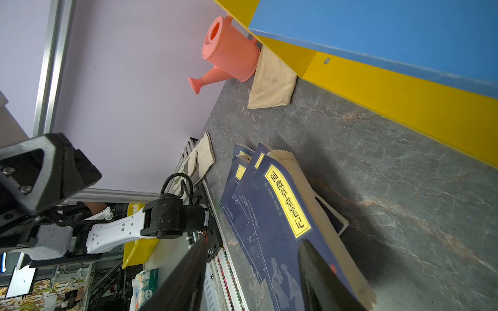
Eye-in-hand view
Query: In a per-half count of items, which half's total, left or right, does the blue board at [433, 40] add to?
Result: Right
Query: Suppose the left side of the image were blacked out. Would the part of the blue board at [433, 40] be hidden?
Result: No
